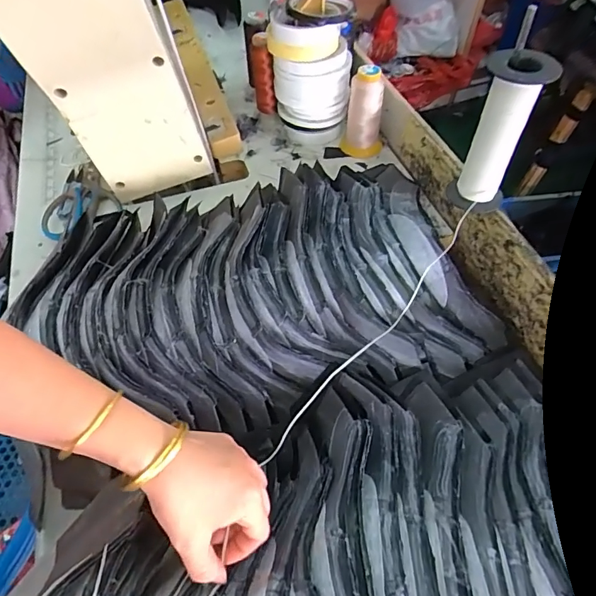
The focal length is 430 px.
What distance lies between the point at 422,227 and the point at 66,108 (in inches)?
16.46

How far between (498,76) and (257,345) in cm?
32.7

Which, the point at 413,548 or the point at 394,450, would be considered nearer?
the point at 413,548

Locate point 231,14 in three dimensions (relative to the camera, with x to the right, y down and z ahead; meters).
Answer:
(-0.140, -0.600, 0.912)

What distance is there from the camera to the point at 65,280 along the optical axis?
1.493 feet

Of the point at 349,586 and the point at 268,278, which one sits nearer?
the point at 349,586

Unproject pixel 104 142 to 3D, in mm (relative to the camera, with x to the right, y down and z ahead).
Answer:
(-226, -183, 506)

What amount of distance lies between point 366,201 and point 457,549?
1.191 ft

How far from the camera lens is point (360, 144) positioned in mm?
643

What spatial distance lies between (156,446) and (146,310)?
0.577 ft

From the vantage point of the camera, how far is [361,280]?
0.469 m

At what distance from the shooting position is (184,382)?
0.420 metres

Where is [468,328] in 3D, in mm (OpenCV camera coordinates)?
(195, 35, 495)

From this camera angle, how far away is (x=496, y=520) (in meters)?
0.350

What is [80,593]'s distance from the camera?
0.303 metres

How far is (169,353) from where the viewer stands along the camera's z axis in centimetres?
42.8

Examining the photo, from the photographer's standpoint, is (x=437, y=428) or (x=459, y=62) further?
(x=459, y=62)

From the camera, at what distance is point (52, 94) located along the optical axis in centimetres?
44.8

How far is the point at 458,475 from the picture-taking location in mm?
381

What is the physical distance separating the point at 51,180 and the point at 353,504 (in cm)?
59.5

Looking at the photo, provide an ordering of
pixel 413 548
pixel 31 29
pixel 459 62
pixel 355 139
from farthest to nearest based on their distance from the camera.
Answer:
pixel 459 62
pixel 355 139
pixel 31 29
pixel 413 548

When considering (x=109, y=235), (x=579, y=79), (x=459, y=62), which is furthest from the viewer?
(x=459, y=62)

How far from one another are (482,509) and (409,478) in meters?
0.062
